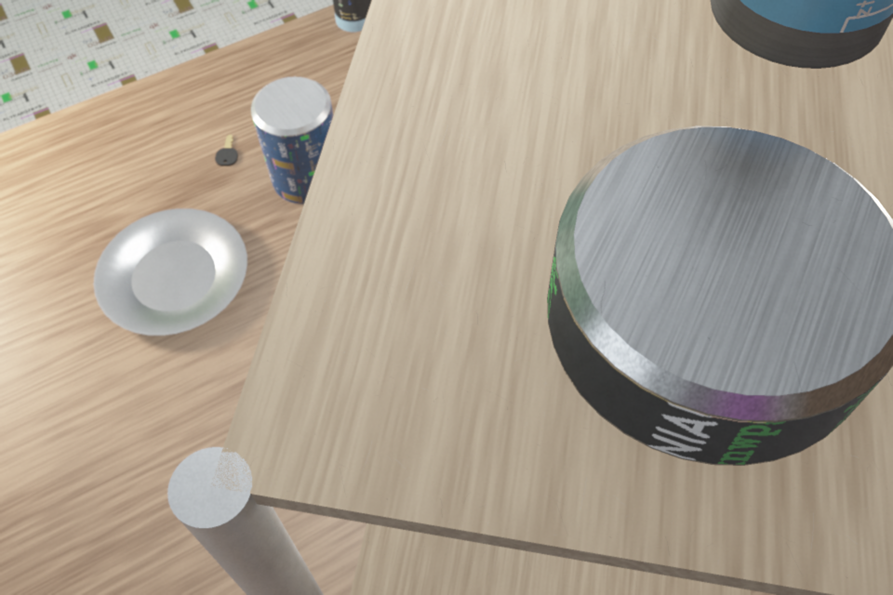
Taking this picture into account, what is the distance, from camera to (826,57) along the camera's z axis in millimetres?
283

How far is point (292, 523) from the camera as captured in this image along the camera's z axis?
71.5 cm

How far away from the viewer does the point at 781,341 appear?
194 millimetres

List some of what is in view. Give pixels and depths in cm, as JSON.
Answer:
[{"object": "key", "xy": [227, 153], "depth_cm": 92.0}, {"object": "can", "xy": [722, 294], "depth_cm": 20.1}]

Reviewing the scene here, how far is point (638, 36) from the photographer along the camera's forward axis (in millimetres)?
296

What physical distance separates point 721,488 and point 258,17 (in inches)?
77.62

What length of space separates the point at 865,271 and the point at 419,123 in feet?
0.453

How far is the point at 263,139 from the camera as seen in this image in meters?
0.815

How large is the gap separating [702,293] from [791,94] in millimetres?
115

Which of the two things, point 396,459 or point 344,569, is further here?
point 344,569

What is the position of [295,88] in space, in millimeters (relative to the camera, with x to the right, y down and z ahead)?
(-141, -195, 820)

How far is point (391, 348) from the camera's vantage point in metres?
0.235

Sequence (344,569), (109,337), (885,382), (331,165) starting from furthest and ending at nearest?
(109,337) → (344,569) → (331,165) → (885,382)

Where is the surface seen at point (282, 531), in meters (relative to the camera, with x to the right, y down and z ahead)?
(-0.047, 0.067, 0.252)

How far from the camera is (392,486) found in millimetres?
215

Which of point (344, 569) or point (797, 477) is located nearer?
point (797, 477)

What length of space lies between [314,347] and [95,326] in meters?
0.649

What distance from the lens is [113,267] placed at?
0.837 meters
